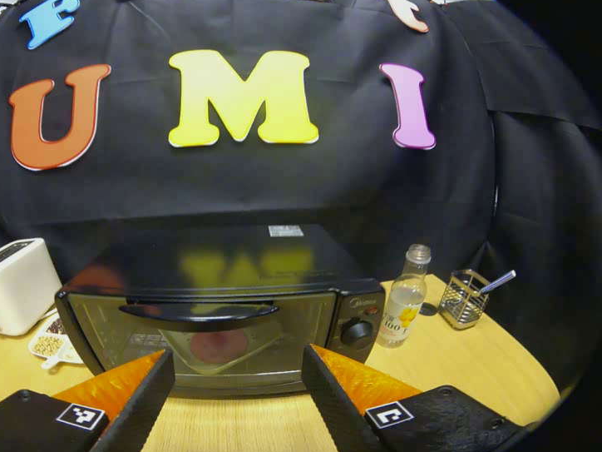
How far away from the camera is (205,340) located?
0.690 feet

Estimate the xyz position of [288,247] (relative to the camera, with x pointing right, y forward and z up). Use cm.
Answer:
(-1.4, 30.1, -2.8)

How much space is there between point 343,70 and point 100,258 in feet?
2.237

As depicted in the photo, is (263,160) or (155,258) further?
(263,160)

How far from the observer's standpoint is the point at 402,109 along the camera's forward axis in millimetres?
603

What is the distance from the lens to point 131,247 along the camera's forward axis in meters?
0.280

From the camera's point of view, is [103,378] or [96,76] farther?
[96,76]

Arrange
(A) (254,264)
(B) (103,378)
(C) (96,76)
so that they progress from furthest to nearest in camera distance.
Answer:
1. (C) (96,76)
2. (A) (254,264)
3. (B) (103,378)

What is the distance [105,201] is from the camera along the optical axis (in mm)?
453

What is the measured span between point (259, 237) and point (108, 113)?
47.7 centimetres

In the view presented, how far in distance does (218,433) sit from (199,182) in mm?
504

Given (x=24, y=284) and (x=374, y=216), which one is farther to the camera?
(x=374, y=216)

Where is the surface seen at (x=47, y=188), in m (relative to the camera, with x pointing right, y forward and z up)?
(-0.561, 0.392, 0.114)

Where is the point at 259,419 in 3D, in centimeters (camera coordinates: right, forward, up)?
(-3.1, 22.5, -24.9)

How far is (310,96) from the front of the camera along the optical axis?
21.74 inches

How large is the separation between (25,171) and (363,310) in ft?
2.448

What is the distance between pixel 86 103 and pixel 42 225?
13.67 inches

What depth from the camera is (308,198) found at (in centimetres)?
58.9

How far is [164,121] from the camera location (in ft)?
1.547

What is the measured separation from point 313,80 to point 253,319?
0.600 metres

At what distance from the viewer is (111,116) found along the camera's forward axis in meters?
0.426

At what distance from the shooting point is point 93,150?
16.74 inches

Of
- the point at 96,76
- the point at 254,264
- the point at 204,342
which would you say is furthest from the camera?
the point at 96,76
